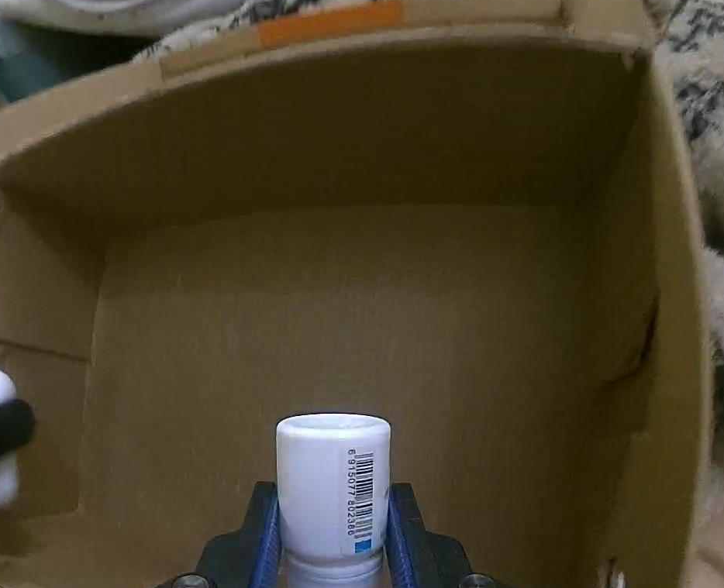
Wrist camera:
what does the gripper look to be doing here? It seems to be moving a white bottle into or out of a cardboard box.
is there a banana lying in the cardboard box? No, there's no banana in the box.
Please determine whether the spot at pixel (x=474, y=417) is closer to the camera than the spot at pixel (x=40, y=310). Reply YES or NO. YES
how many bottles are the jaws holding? just one
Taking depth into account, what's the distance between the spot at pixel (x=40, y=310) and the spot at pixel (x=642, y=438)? 27.5 centimetres
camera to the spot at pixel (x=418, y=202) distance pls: 21.6 centimetres
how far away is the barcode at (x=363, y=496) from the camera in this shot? 9.8 centimetres
